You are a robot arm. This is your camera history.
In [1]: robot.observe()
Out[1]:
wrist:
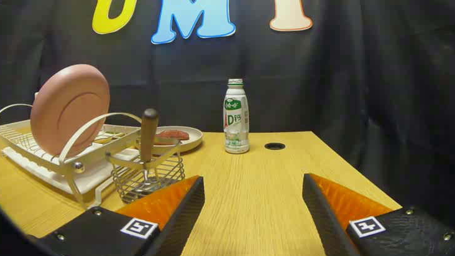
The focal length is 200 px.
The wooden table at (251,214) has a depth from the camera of 8.9 inches.
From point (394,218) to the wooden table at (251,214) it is 7.3 inches.
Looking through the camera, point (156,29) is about 27.1 inches away.
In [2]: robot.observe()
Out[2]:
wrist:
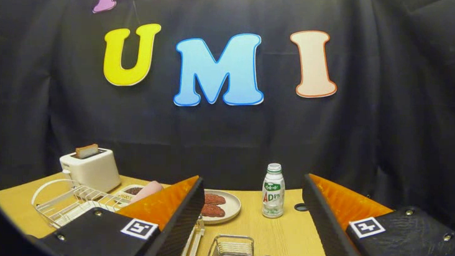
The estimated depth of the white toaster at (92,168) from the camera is 22.3 inches.
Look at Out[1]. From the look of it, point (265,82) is 26.5 inches from the camera.
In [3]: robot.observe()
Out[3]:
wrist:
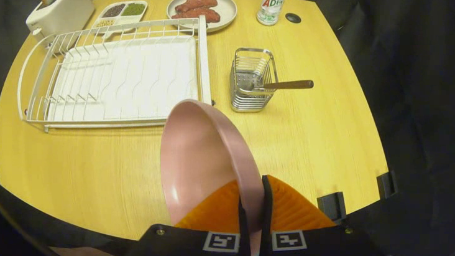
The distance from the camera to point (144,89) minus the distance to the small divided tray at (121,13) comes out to -2.4 inches.
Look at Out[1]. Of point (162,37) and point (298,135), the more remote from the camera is point (162,37).
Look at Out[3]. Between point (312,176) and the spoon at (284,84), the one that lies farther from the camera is point (312,176).
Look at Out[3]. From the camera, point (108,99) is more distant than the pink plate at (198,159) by 5.9 inches.
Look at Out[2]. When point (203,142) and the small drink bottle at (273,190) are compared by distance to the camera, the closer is the small drink bottle at (273,190).
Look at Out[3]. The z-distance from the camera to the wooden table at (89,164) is 12.9 inches.
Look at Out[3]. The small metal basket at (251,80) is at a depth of 15.9 inches.
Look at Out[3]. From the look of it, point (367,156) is 14.9 inches from the camera.
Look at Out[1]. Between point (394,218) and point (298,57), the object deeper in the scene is point (298,57).
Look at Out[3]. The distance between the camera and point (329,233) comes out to 2.7 inches.
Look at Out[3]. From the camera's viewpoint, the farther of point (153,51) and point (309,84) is point (153,51).
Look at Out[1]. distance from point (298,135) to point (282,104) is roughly 6.2 inches
